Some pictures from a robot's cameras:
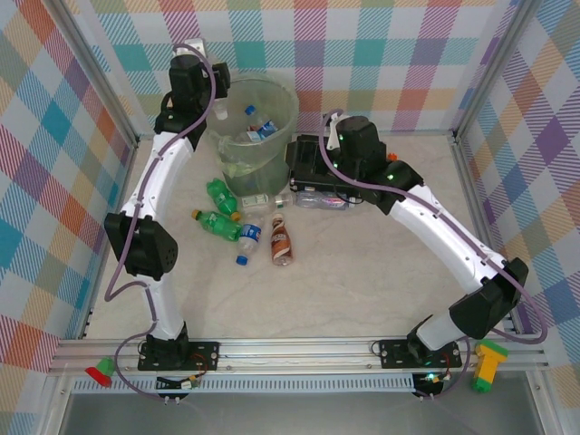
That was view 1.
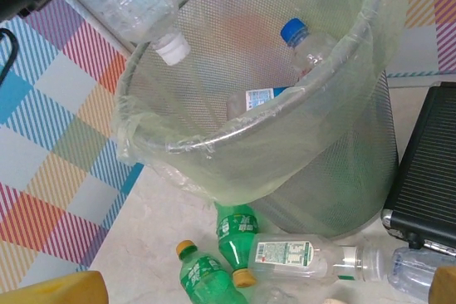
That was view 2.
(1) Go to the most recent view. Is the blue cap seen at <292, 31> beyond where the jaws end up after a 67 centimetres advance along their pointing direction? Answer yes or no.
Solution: no
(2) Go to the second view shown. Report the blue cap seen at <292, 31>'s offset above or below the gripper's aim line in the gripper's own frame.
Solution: 4.3 centimetres up
